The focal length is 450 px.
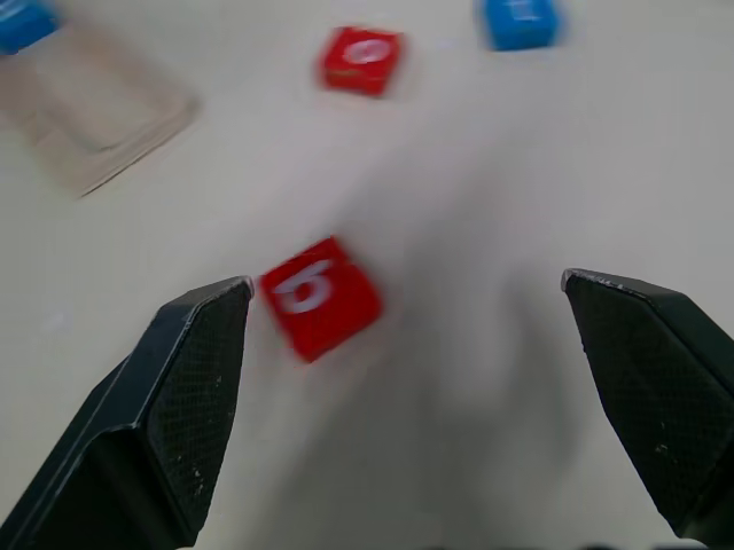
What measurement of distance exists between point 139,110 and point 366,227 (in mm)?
113

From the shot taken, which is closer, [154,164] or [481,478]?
[481,478]

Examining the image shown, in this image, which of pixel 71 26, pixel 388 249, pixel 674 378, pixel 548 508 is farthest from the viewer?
pixel 71 26

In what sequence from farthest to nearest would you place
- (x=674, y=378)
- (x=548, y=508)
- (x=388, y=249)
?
(x=388, y=249)
(x=548, y=508)
(x=674, y=378)

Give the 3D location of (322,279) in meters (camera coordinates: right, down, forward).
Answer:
(-0.011, 0.001, 0.134)

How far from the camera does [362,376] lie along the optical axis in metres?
0.125

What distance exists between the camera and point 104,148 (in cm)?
17.5

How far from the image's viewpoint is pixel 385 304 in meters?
0.134

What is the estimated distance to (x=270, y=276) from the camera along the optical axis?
13.4cm

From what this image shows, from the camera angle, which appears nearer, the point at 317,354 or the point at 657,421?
the point at 657,421

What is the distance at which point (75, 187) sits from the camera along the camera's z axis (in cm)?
16.8

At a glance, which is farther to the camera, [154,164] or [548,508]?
[154,164]

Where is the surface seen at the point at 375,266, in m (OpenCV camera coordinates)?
(0.004, -0.002, 0.139)

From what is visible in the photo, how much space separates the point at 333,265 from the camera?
136 millimetres

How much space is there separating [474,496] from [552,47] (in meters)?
0.178

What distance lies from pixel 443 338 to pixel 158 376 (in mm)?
84

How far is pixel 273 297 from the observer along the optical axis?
0.131 m

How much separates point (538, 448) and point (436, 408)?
2.6cm

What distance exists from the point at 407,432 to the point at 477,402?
0.066ft

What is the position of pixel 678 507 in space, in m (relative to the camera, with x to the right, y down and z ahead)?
(0.047, 0.035, 0.066)

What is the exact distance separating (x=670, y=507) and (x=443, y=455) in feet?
0.176

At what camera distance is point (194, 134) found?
0.177 m

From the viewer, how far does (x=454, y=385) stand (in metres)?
0.122
